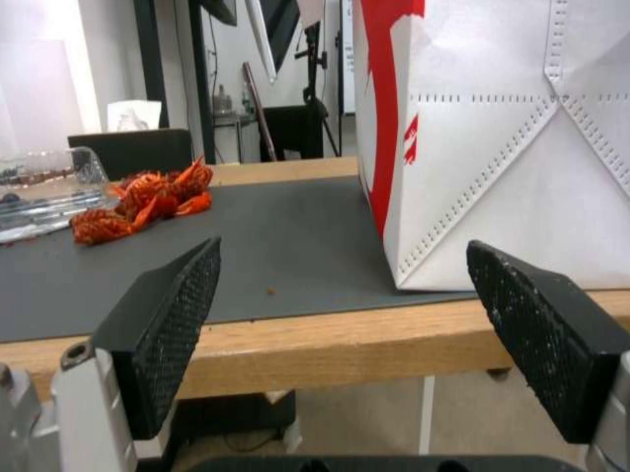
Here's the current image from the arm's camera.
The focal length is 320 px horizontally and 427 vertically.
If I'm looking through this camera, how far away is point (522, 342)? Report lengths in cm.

9.5 cm

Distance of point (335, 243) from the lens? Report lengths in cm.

30.8 cm

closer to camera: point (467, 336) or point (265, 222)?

point (467, 336)

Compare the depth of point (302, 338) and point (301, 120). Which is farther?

point (301, 120)

